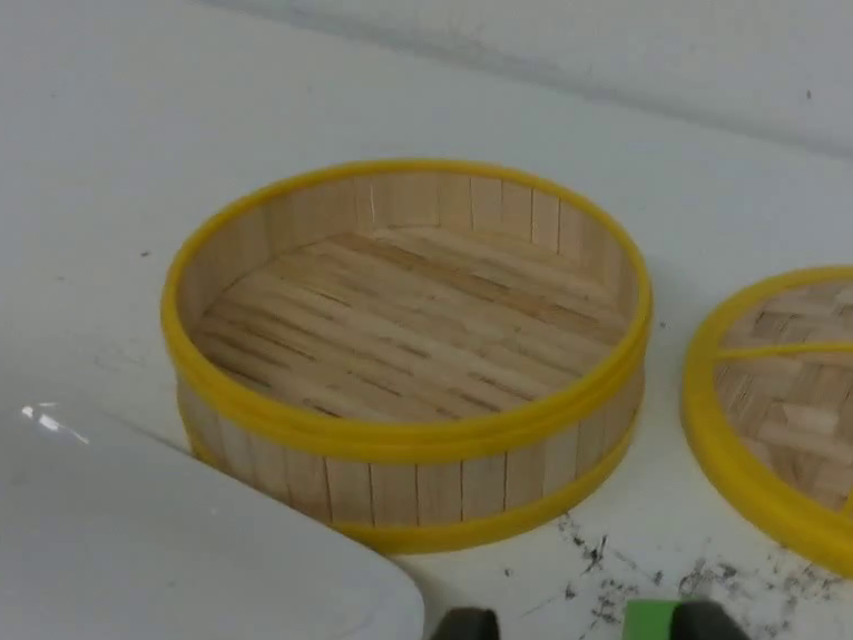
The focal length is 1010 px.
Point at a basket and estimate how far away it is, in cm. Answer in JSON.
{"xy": [404, 307], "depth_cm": 50.8}
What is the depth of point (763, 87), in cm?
70.6
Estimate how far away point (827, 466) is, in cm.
43.8
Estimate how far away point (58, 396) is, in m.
0.491
